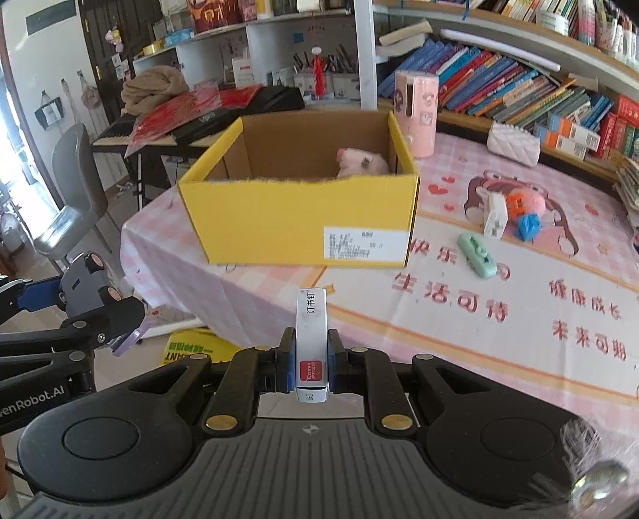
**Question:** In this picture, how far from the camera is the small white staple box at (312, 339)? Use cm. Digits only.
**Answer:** 12.1

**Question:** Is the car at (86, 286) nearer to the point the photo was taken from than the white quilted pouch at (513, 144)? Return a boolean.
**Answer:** true

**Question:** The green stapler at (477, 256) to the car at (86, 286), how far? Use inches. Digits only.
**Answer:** 14.6

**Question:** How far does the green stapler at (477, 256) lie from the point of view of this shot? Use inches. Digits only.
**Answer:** 12.2

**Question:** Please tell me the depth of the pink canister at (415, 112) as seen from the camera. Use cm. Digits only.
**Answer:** 45.6

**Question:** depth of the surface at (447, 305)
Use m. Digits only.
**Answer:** 0.287

